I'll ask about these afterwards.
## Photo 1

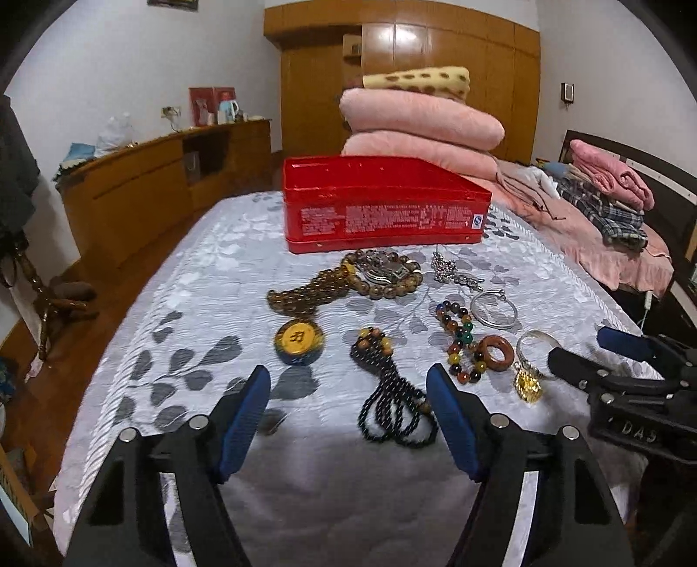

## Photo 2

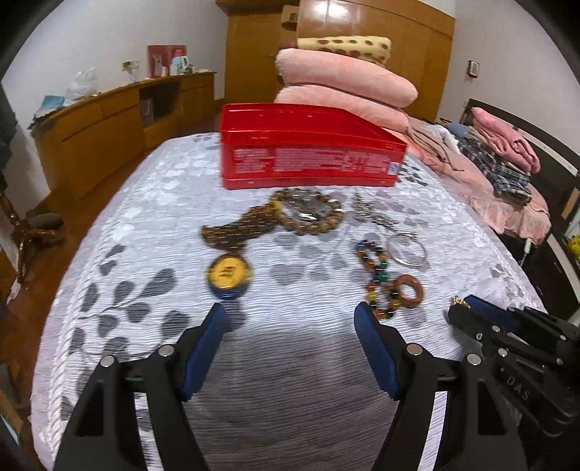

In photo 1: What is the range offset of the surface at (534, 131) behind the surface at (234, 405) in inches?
88.7
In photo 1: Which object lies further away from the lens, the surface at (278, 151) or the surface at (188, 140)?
surface at (278, 151)
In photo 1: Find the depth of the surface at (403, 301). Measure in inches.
8.5
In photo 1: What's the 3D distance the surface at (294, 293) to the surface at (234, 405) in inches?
5.1
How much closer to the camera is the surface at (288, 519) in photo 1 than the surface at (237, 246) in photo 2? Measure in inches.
3.3
